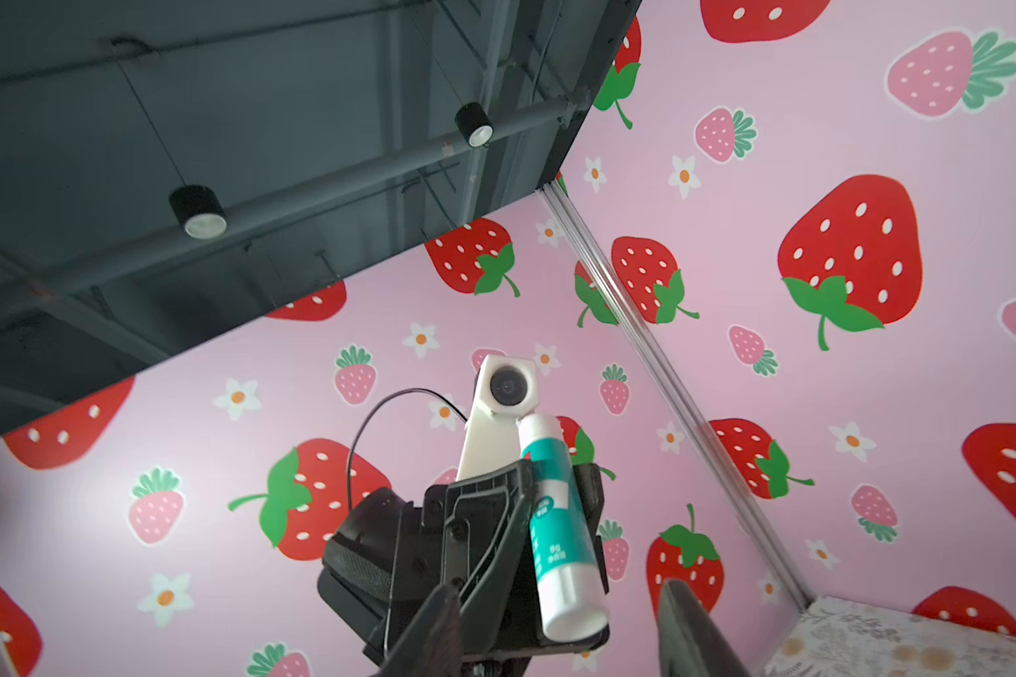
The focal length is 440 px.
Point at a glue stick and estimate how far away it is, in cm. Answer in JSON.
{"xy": [571, 597], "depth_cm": 13.3}
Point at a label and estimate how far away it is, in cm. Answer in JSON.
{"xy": [562, 543], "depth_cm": 14.7}
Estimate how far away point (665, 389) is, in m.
0.924
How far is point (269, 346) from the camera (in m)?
0.732
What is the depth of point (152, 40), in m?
2.055
